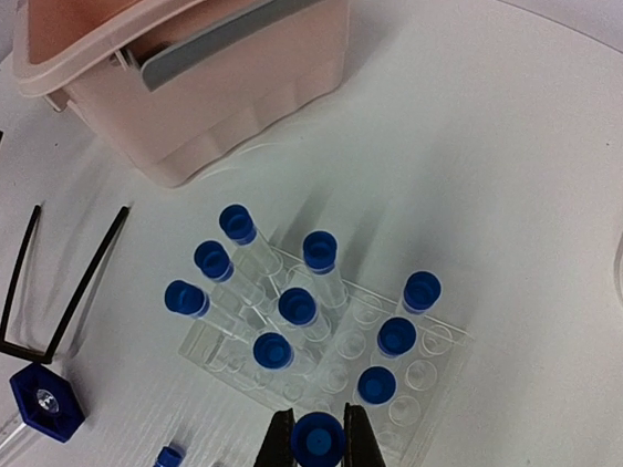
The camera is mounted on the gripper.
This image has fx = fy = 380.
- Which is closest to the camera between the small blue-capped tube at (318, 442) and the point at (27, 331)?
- the small blue-capped tube at (318, 442)
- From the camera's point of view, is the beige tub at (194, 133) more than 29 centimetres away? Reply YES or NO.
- NO
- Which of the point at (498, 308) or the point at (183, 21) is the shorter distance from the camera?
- the point at (183, 21)
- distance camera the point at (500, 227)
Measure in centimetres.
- roughly 22.6 centimetres
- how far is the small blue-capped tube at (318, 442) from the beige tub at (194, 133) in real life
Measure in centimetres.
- roughly 20.2 centimetres
